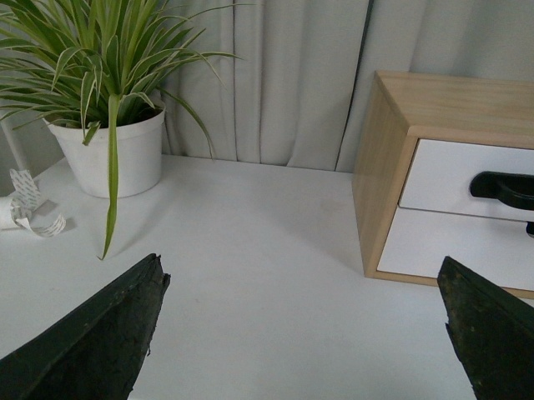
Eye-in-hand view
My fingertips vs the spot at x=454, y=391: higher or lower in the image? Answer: Higher.
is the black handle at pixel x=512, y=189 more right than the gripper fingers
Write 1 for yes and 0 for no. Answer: 1
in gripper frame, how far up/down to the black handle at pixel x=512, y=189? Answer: Down by 3 inches.
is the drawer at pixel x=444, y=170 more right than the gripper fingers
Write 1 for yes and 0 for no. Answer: 1
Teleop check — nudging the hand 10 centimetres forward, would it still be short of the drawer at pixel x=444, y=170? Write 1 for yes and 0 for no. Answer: 1
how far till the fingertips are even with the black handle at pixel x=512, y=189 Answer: Approx. 8 inches.
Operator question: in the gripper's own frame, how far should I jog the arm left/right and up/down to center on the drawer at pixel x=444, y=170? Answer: Right by 7 inches, then down by 3 inches.
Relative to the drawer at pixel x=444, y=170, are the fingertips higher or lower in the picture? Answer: Lower.
